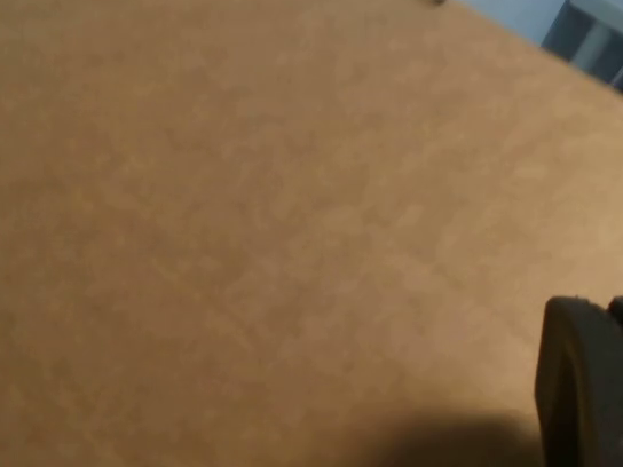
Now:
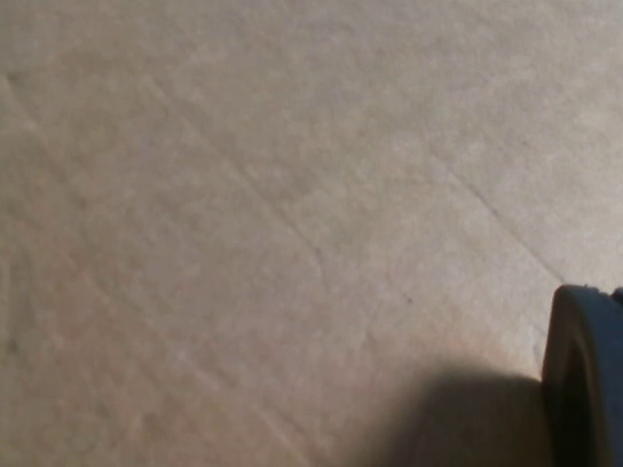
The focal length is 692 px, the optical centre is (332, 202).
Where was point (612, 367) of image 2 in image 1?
on the gripper
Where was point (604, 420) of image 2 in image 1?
on the gripper
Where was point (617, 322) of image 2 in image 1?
on the gripper
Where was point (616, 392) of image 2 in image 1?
on the gripper
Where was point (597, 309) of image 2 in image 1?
on the gripper
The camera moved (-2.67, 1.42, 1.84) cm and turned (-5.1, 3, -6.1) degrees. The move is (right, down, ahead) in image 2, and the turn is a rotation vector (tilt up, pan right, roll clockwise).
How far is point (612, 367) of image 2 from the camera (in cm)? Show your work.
Match in image 1: it moves with the camera, so can't triangulate
Depth ≈ 9.0 cm
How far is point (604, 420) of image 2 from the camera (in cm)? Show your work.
Match in image 1: it moves with the camera, so can't triangulate
Depth ≈ 7.8 cm
